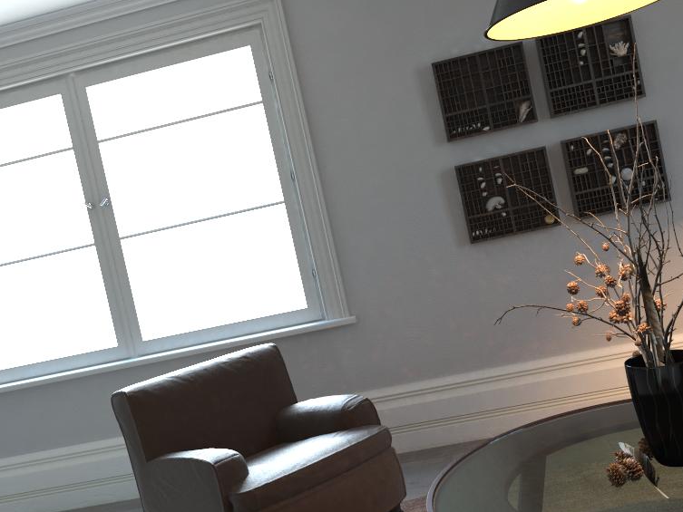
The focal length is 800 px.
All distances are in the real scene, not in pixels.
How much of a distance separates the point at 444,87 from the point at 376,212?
0.74m

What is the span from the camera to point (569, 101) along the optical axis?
408 centimetres

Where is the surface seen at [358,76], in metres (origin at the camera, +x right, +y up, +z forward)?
(0.09, 0.95, 4.27)

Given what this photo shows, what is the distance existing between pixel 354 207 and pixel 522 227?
887mm

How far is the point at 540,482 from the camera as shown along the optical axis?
7.00 ft

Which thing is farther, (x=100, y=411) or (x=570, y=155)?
(x=100, y=411)

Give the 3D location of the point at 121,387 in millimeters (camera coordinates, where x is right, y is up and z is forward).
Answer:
(-1251, -746, 4554)

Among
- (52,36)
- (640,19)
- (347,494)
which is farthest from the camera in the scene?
(52,36)

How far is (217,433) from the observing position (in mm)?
3417

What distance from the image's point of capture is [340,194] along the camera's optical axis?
4.32m

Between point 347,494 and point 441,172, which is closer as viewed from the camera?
point 347,494

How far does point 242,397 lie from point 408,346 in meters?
1.13

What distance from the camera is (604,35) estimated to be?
4.02m

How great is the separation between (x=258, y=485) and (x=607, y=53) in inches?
107

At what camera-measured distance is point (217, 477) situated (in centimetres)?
283

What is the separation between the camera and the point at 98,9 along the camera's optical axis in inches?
173

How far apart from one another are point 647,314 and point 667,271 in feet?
7.72

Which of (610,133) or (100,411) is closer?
(610,133)

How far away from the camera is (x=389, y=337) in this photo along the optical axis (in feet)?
14.2

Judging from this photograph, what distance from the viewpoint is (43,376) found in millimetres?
4636

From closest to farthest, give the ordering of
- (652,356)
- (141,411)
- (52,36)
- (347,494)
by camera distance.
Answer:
(652,356)
(347,494)
(141,411)
(52,36)

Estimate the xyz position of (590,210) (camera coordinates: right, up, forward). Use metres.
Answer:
(1.27, 0.23, 4.10)

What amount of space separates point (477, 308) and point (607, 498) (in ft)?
7.71
